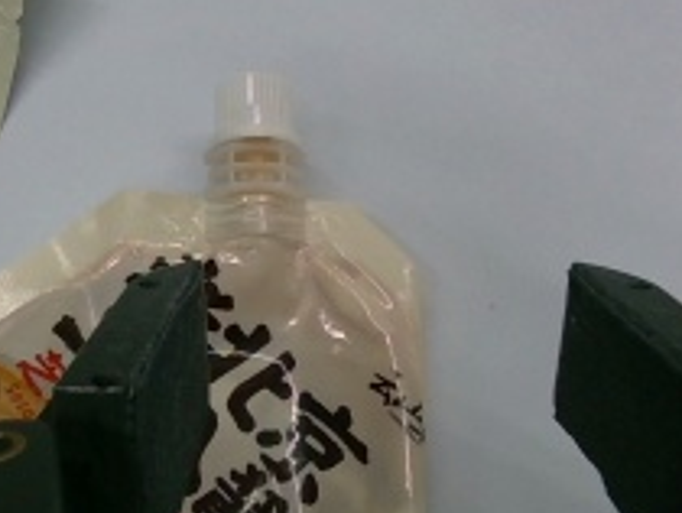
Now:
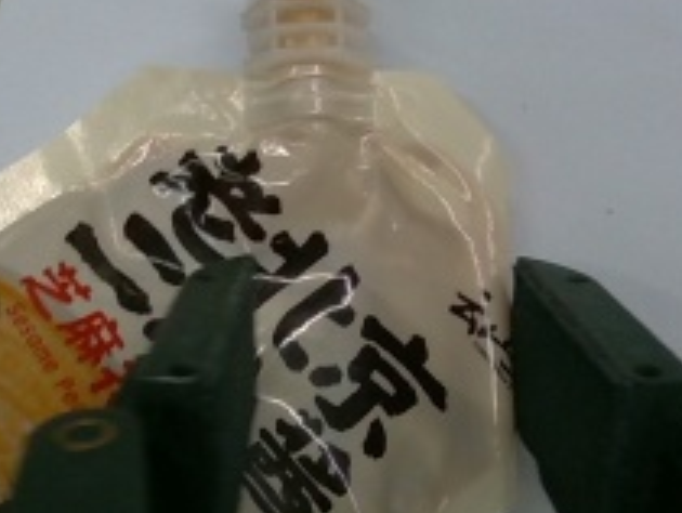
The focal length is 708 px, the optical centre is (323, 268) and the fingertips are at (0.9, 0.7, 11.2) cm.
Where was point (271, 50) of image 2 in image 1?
[228, 182]
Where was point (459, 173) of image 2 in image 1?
[376, 283]
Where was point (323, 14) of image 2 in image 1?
[270, 157]
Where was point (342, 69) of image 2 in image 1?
[283, 199]
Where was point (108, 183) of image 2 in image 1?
[90, 282]
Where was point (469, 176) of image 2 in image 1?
[387, 287]
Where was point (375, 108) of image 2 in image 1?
[308, 229]
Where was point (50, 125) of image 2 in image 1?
[41, 233]
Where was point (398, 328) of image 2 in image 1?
[327, 401]
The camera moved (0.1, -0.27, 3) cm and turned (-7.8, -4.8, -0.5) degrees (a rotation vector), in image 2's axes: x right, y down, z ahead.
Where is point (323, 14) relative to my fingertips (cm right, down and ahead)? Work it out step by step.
Same point in image 1: (270, 157)
Lens distortion: small
Without the rotation = (270, 157) rotated by (7.8, 4.8, 0.5) degrees = (330, 56)
Disparity in y = 56 - 14 = 42 px
Pixels from centre = 56 - 268 = -212 px
Depth = (focal length × move down - pixels from centre × move ahead) / disparity = (708 × (-0.27) - (-212) × 3) / 42 = (-191.16 - (-636)) / 42 = 444.84 / 42 = 10.6 cm
Right of the camera = (x - centre x) × depth / focal length = (323 - 323) × 10.6 / 708 = 0.0 cm
Down from the camera = (y - centre y) × depth / focal length = (14 - 268) × 10.6 / 708 = -3.8 cm
From the fingertips = (right, down, depth) - fingertips = (0.0, -3.8, 10.6) - (0.9, 0.7, 11.2) = (-0.9, -4.5, -0.6) cm
Between the fingers? no
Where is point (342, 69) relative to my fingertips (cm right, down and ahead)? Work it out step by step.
Same point in image 1: (283, 199)
Lens distortion: small
Without the rotation = (283, 199) rotated by (7.8, 4.8, 0.5) degrees = (343, 100)
Disparity in y = 100 - 69 = 31 px
Pixels from centre = 100 - 268 = -168 px
Depth = (focal length × move down - pixels from centre × move ahead) / disparity = (708 × (-0.27) - (-168) × 3) / 31 = (-191.16 - (-504)) / 31 = 312.84 / 31 = 10.1 cm
Right of the camera = (x - centre x) × depth / focal length = (342 - 323) × 10.1 / 708 = 0.3 cm
Down from the camera = (y - centre y) × depth / focal length = (69 - 268) × 10.1 / 708 = -2.8 cm
From the fingertips = (right, down, depth) - fingertips = (0.3, -2.8, 10.1) - (0.9, 0.7, 11.2) = (-0.6, -3.5, -1.1) cm
Between the fingers? no
